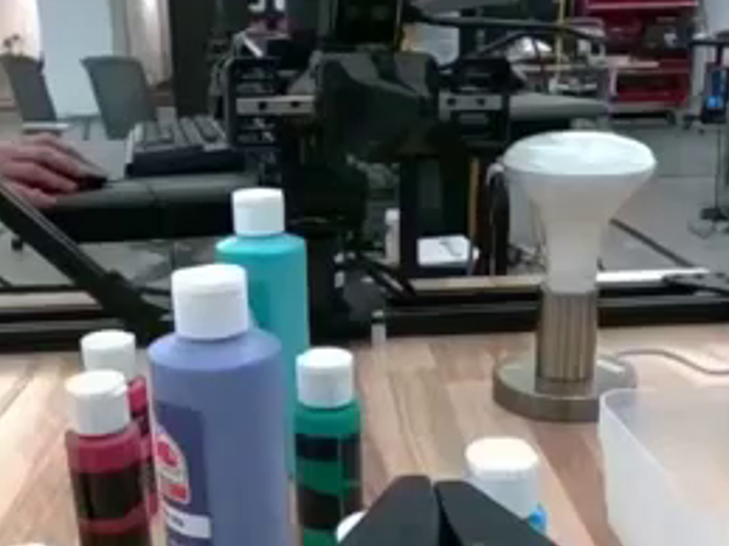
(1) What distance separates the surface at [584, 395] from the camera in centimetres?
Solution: 60 centimetres
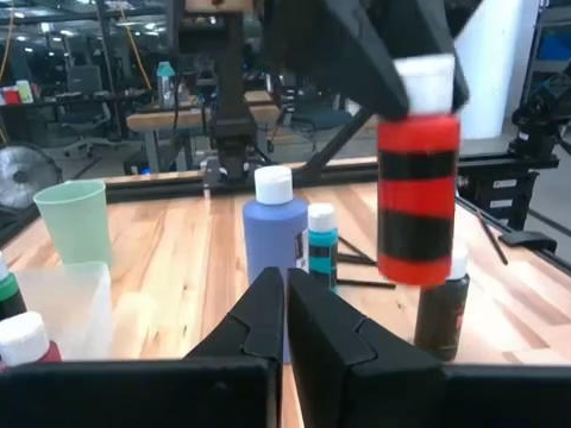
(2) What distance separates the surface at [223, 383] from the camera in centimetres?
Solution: 3 centimetres
